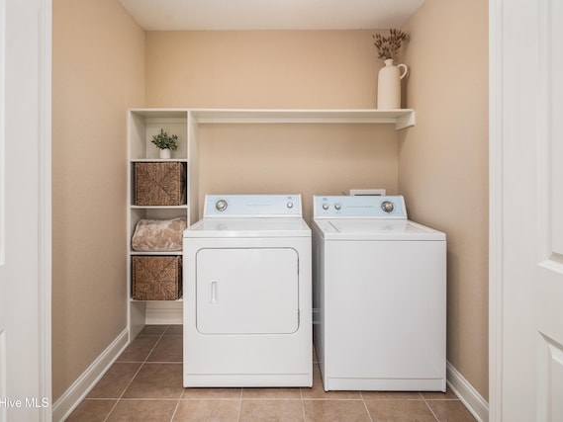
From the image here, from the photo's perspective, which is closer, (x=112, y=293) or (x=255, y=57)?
(x=112, y=293)

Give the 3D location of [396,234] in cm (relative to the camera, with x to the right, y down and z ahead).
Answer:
(59, 12, 177)

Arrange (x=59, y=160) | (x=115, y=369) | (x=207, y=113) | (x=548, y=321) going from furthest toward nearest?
(x=207, y=113)
(x=115, y=369)
(x=59, y=160)
(x=548, y=321)

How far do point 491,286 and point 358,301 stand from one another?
83 cm

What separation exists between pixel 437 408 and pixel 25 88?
209 cm

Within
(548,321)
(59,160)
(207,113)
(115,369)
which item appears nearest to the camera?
(548,321)

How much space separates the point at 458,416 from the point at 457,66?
5.71 feet

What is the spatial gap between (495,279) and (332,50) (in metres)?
2.18

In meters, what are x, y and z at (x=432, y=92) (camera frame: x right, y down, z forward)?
(0.91, -0.72, 2.07)

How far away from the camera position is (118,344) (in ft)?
7.22

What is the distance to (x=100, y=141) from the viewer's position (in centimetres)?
194

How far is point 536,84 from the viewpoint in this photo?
2.63 ft

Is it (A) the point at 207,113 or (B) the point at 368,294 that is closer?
(B) the point at 368,294

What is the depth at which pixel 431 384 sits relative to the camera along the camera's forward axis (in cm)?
181

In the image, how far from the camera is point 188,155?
2.36 m

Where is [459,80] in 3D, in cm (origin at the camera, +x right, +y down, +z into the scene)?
(92, -67, 177)

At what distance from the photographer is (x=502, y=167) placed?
3.10 ft

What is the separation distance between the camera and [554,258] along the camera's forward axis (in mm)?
767

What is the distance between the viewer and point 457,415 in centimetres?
165

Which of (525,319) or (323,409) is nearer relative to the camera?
(525,319)

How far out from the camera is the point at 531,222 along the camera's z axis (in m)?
0.83

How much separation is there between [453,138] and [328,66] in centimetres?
121

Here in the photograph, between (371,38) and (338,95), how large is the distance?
492 millimetres
